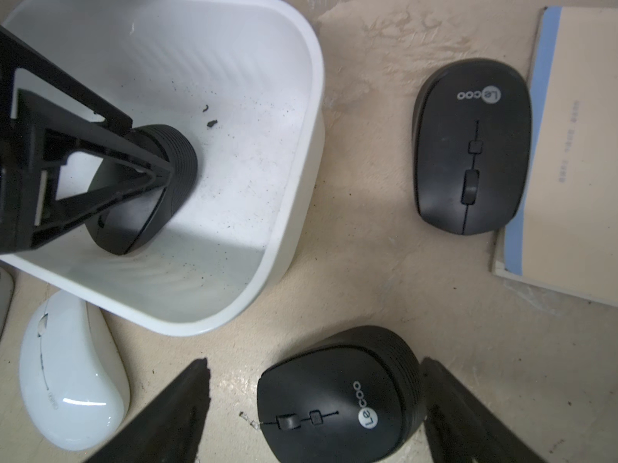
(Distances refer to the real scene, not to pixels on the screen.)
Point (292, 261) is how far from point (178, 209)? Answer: 0.103 metres
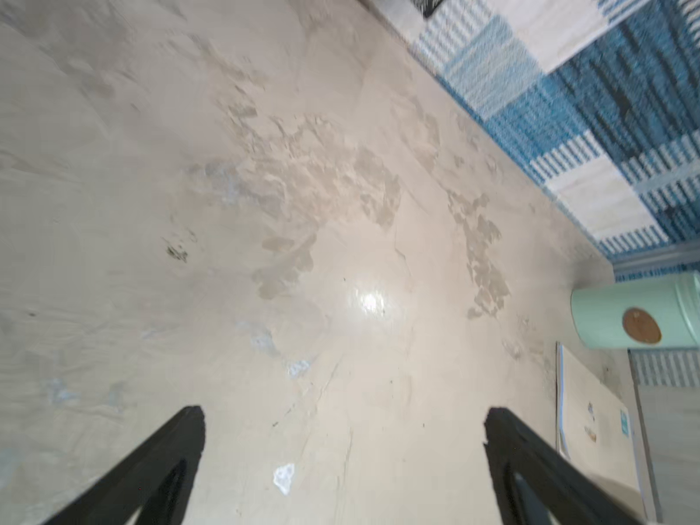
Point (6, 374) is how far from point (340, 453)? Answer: 0.209 metres
